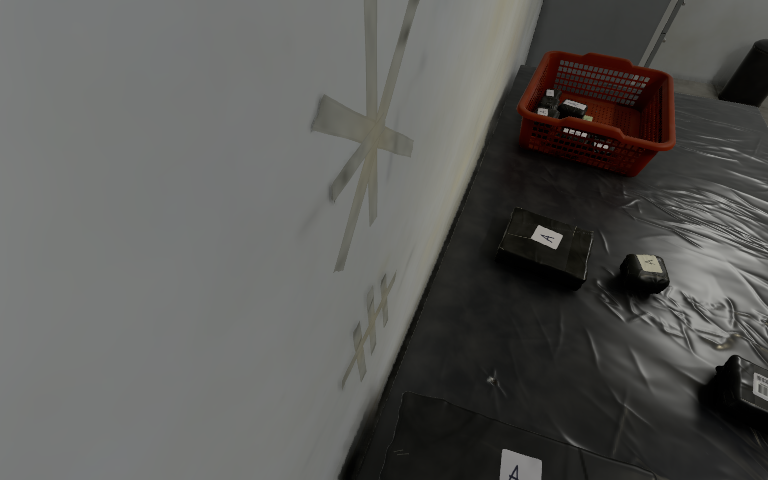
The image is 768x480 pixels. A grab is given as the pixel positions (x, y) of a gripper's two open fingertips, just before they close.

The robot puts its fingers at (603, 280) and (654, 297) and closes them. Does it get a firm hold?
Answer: No

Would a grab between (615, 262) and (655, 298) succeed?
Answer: Yes

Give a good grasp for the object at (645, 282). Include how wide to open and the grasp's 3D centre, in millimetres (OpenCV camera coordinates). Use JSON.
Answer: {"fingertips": [[617, 259], [650, 298]], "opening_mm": 85, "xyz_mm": [431, 66, 663]}

